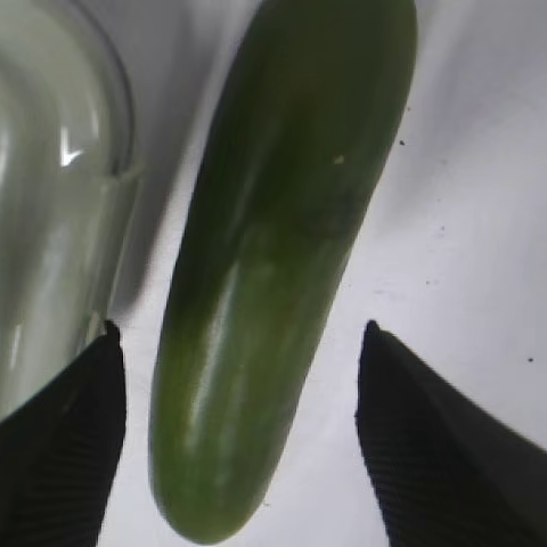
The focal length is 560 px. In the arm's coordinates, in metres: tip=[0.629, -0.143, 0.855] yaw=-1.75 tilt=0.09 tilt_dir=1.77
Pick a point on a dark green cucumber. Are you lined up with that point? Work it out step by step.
Dark green cucumber: at (313, 101)
Spot straight below the gripper: (245, 332)
Offset right in the image ≈ 0.013 m
Offset up in the image ≈ 0.054 m
Image right, in the arm's axes = (cos(yaw), sin(yaw)) = (cos(-1.75), sin(-1.75)) = (-0.178, -0.984)
Image up, in the arm's axes = (-sin(yaw), cos(yaw)) = (0.984, -0.178)
Move = offset right × image right + offset up × image up = 0.013 × (-0.178, -0.984) + 0.054 × (0.984, -0.178) = (0.051, -0.022) m
Target = tip + move = (0.629, -0.143) + (0.051, -0.022) = (0.680, -0.165) m
Distance to move = √(0.051² + (-0.022)²) = 0.056 m
Lined up (within 0.02 m)? 0.056 ≥ 0.02, so no
